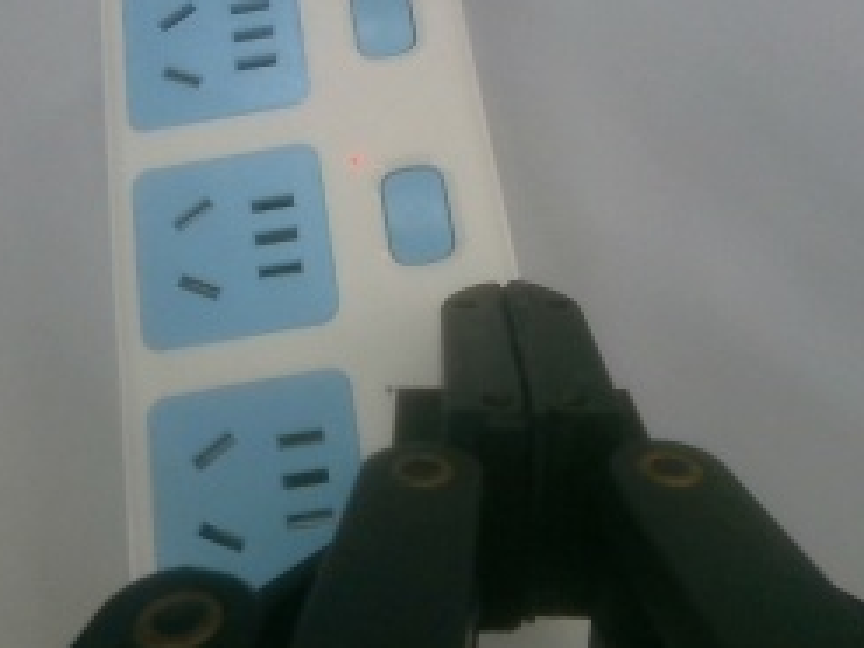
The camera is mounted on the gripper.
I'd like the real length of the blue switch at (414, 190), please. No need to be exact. 18mm
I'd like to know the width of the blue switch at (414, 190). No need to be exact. 12mm
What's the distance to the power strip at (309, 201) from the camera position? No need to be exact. 136mm
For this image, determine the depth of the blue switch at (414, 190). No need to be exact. 136mm
